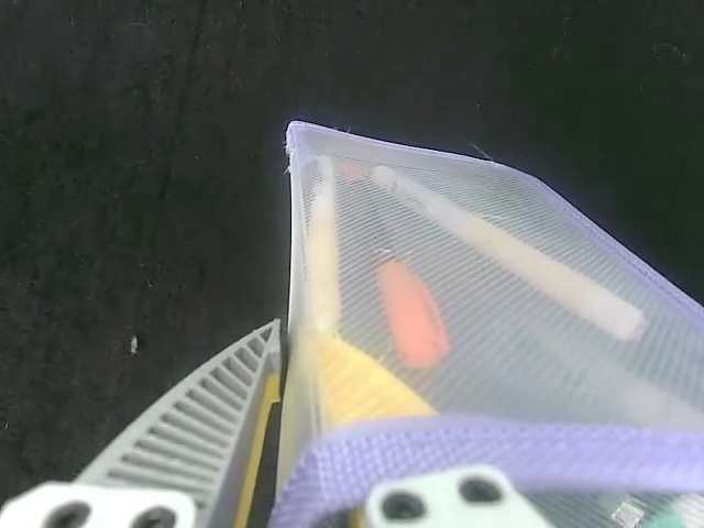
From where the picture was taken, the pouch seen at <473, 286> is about 0.20 meters away.
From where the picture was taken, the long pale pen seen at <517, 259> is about 0.22 meters away.
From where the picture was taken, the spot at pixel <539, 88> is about 0.25 meters away.
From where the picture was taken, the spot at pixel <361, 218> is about 0.22 meters away.
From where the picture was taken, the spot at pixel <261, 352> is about 0.12 meters away.
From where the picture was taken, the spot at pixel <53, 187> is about 0.24 meters away.
